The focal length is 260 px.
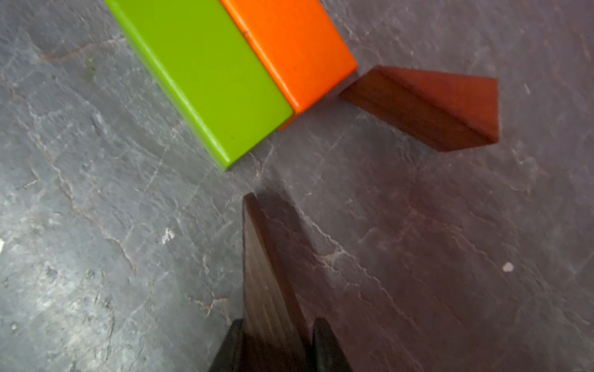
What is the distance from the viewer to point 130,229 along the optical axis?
0.099m

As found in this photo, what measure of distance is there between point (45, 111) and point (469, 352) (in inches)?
8.83

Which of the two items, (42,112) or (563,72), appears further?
(563,72)

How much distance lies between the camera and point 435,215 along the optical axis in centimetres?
14.5

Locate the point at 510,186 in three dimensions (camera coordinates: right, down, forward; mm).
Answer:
(122, 0, 163)

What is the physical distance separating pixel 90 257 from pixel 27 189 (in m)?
0.032

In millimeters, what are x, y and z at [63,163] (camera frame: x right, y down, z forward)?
(-88, -8, 92)

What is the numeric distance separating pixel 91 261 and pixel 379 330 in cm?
13.1

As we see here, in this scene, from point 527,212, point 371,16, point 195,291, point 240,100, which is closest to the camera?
point 240,100

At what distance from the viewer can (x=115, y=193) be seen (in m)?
0.097

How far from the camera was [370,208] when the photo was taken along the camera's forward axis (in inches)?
5.25

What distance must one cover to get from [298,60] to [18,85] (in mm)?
103

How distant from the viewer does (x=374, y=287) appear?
0.133m

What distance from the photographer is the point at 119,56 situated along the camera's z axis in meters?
0.099

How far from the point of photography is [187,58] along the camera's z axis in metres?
0.081

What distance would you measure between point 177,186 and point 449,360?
0.160 m

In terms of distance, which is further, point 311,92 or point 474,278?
point 474,278

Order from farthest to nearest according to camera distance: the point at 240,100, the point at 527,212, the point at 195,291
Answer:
1. the point at 527,212
2. the point at 195,291
3. the point at 240,100

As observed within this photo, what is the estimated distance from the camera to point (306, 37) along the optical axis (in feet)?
0.305

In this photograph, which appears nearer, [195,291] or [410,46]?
[195,291]

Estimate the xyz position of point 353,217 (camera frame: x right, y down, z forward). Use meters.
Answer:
(0.027, 0.014, 0.130)

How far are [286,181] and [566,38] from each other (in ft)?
0.664

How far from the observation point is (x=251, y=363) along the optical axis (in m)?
0.085
